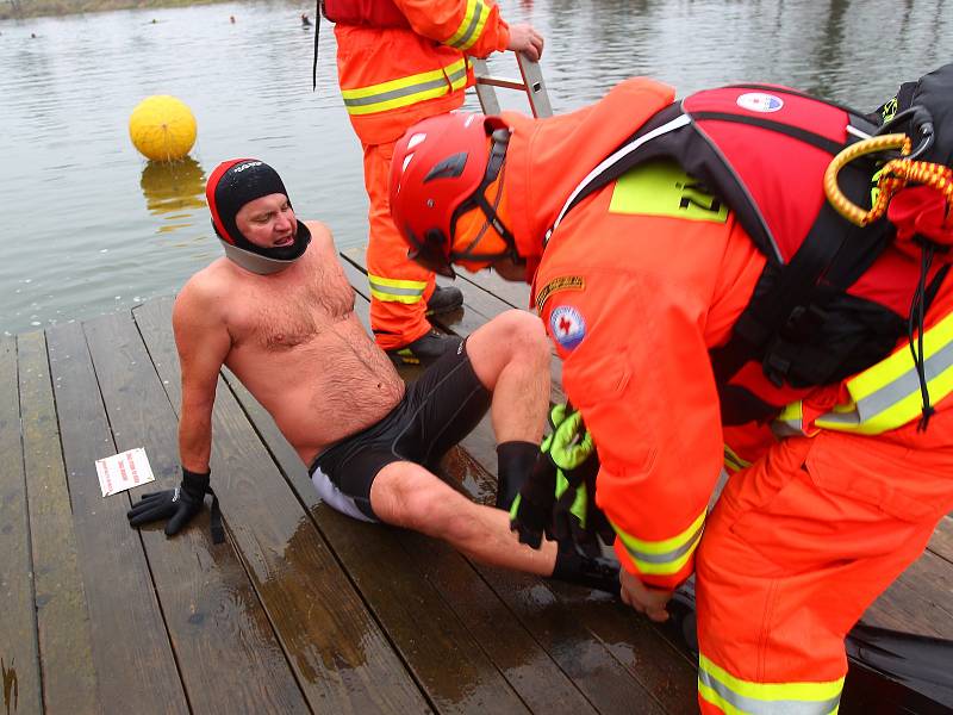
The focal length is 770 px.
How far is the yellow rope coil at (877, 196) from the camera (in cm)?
122.5
